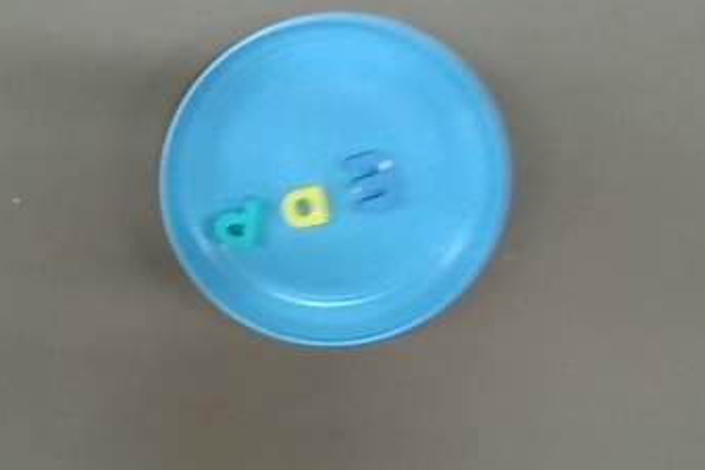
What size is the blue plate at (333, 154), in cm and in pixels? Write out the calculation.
True size ≈ 19.9 cm
Edge pixels: (161, 178), (510, 178)
Size in the image = 510 - 161 = 349 px
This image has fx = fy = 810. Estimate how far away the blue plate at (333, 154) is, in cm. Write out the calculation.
Depth = focal length * true size / size in the image = 810 * 19.9 / 349 = 46.2 cm
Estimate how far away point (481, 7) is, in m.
0.45
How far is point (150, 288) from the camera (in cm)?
50.4
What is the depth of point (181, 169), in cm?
46.1
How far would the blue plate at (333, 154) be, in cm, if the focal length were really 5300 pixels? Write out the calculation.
Depth = focal length * true size / size in the image = 5300 * 19.9 / 349 = 302.2 cm
